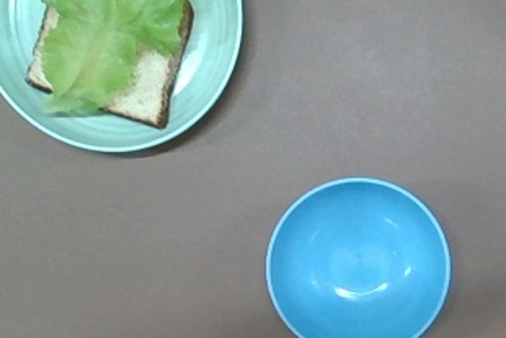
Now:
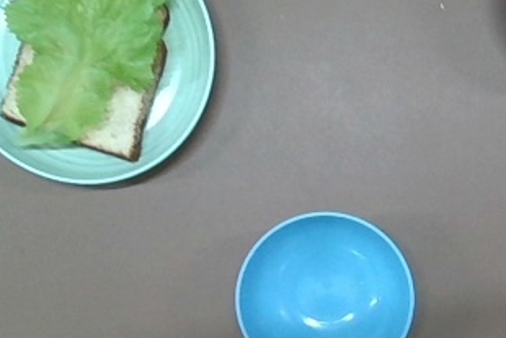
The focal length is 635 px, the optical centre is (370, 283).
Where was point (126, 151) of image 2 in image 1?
[153, 117]
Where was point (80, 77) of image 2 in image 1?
[106, 41]
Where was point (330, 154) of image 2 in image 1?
[362, 118]
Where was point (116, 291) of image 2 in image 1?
[146, 262]
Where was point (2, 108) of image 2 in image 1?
[28, 75]
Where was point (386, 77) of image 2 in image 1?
[420, 37]
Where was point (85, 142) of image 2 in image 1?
[112, 109]
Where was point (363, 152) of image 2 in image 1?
[396, 116]
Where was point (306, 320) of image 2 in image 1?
[338, 291]
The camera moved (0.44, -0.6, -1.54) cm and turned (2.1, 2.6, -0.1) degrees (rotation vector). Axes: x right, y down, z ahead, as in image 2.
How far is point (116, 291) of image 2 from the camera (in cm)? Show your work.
Match in image 1: (146, 262)
Lens distortion: small
Without the rotation = (146, 262) rotated by (-2.1, -2.6, 0.1) degrees = (113, 285)
Disparity in y = 285 - 291 = -6 px, too small to triangulate
Estimated depth: about 52.2 cm
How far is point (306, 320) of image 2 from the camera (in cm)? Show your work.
Match in image 1: (338, 291)
Lens distortion: small
Without the rotation = (338, 291) rotated by (-2.1, -2.6, 0.1) degrees = (309, 314)
Disparity in y = 314 - 320 = -6 px, too small to triangulate
Estimated depth: about 51.4 cm
